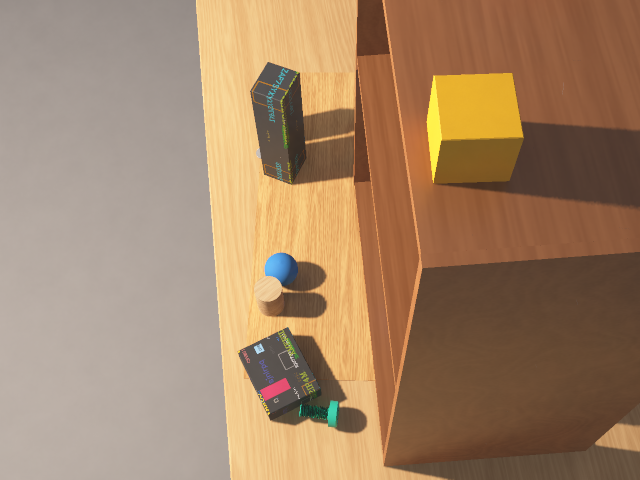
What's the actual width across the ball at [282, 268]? Probably around 4.1cm.
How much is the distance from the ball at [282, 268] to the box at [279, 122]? My estimate is 18.0cm.
